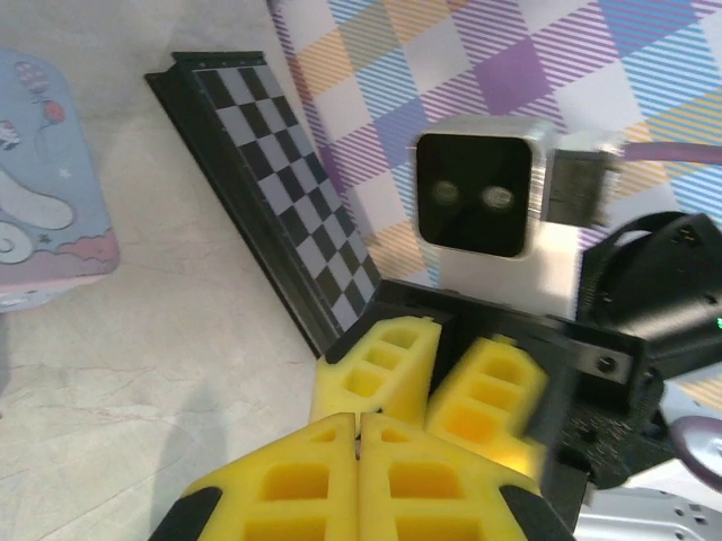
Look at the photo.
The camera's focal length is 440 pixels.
depth to the checkerboard seen at column 283, row 192: 49 cm
true distance the pastel tin seen at column 45, row 215 to the surface at column 280, row 122: 36 cm
depth of the pastel tin seen at column 45, row 215: 22 cm
